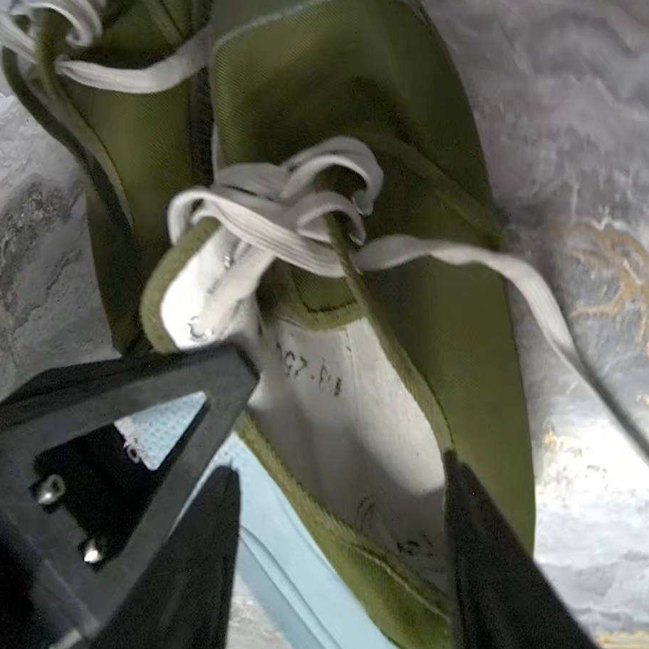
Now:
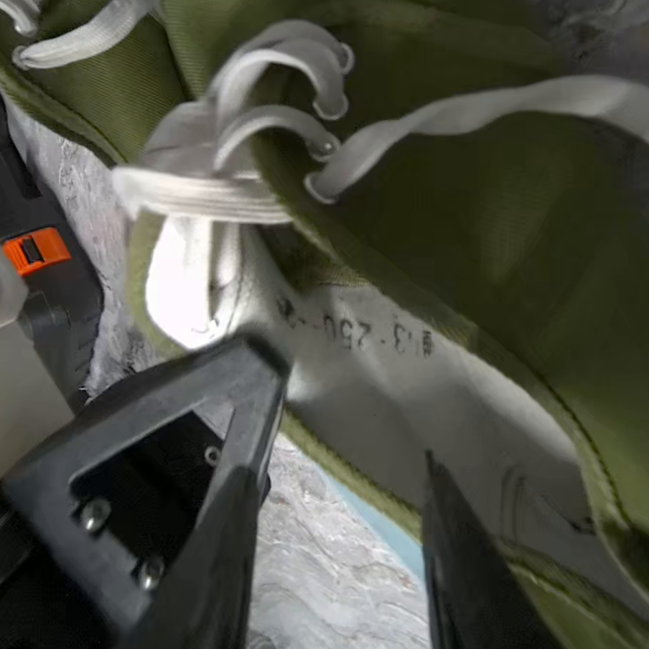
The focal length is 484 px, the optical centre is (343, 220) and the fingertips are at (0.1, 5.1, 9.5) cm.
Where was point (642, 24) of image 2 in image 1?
[548, 249]
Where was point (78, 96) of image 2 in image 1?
[98, 113]
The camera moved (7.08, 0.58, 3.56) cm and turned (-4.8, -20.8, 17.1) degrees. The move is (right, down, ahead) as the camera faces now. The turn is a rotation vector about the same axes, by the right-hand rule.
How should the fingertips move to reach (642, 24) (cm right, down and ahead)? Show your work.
In image 1: (548, 249)
Lens distortion: small
With the camera's turn undone = (548, 249) rotated by (4.8, 20.8, -17.1) degrees = (798, 101)
Parallax in x = 798 - 642 = 156 px
Pixels from centre = 798 - 343 = 455 px
Depth = (focal length × move right - pixels from centre × move ahead) / parallax = (484 × 7.08 - 455 × 3.56) / 156 = (3426.72 - 1619.8) / 156 = 1806.92 / 156 = 11.6 cm
Right of the camera ≈ 7.2 cm
Down from the camera ≈ -4.4 cm
Offset = (right, down, depth) - fingertips = (7.2, -4.4, 11.6) - (0.1, 5.1, 9.5) = (7.1, -9.5, 2.1) cm
If I closed now, would that point be between the fingertips? no
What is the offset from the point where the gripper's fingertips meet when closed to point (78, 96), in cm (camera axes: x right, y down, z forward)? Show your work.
In image 1: (98, 113)
Lens distortion: small
With the camera's turn undone = (98, 113) rotated by (4.8, 20.8, -17.1) degrees = (264, 130)
Parallax in x = 264 - 78 = 186 px
Pixels from centre = 264 - 343 = -79 px
Depth = (focal length × move right - pixels from centre × move ahead) / parallax = (484 × 7.08 - (-79) × 3.56) / 186 = (3426.72 - (-281.24)) / 186 = 3707.96 / 186 = 19.9 cm
Right of the camera ≈ -10.9 cm
Down from the camera ≈ -4.7 cm
Offset = (right, down, depth) - fingertips = (-10.9, -4.7, 19.9) - (0.1, 5.1, 9.5) = (-11.0, -9.8, 10.4) cm
If I closed now, would that point be between the fingertips? no
